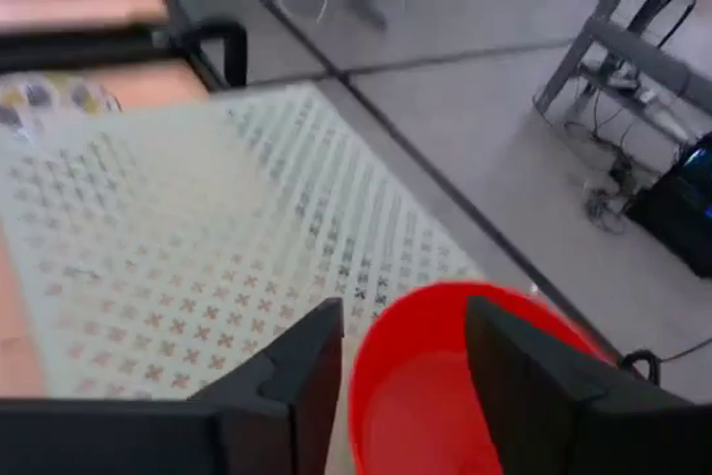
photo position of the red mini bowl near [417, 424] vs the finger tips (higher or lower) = lower
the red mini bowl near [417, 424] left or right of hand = right
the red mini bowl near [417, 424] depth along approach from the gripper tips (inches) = 2.2
